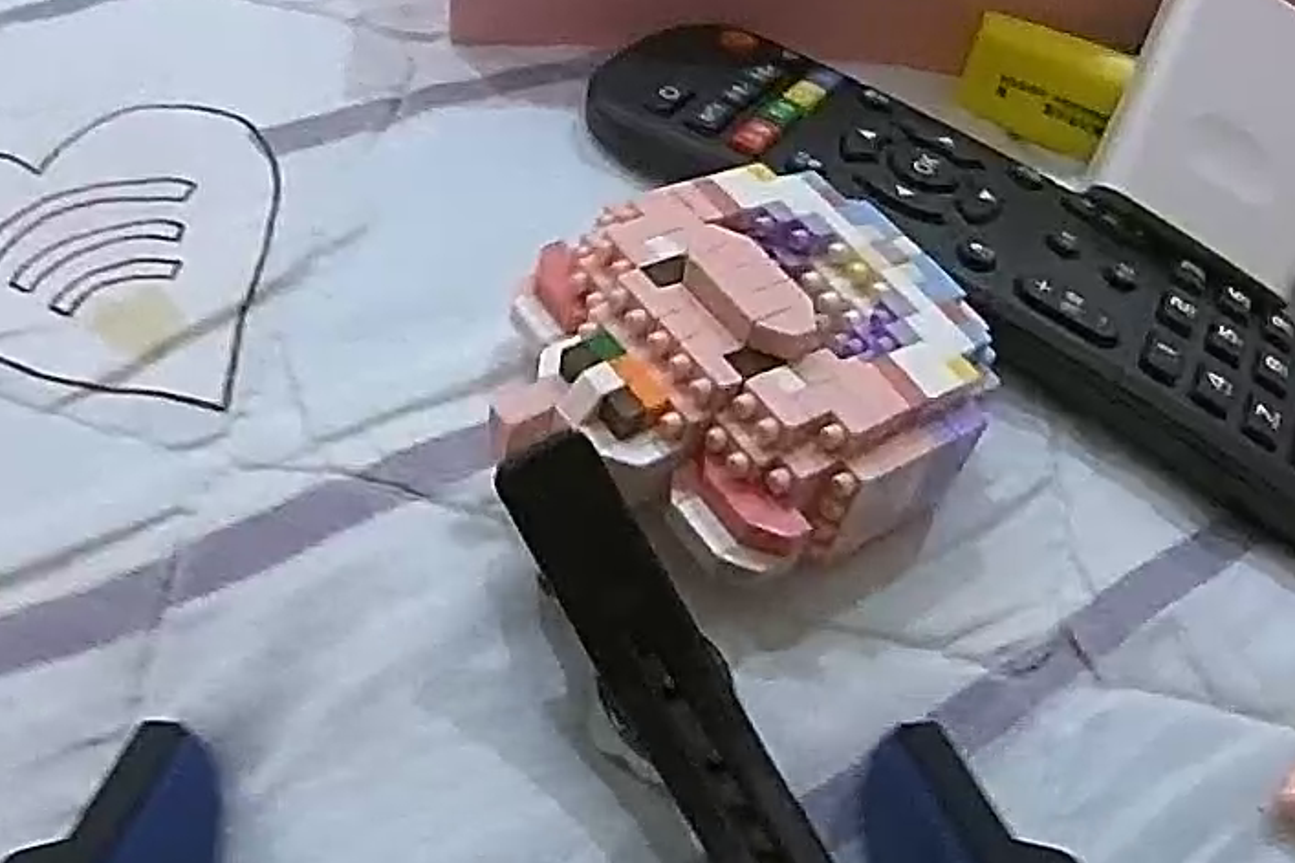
Operator: If a robot misplaced the pink brick-built toy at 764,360 onto the black remote control's location, which direction in the image fixes it, right or left?
Robot: Left
Operator: In the camera's image, would moving the pink brick-built toy straight to the left head it toward the black remote control?
Robot: No
Operator: With y measured upward from the image's bottom edge, is the y of the black remote control less than the y of the white charger block at 1233,120?
Robot: Yes
